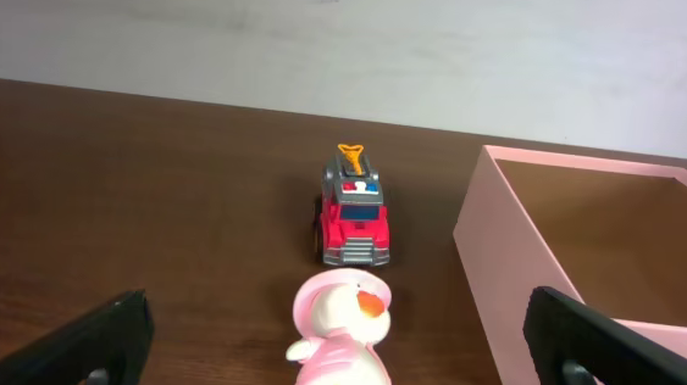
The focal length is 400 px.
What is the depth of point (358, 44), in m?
0.574
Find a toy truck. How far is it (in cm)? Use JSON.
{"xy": [349, 210], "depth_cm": 31.3}
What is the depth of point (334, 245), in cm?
31.7
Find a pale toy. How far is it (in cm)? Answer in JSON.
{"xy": [344, 296], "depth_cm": 25.2}
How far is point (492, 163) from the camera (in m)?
0.328
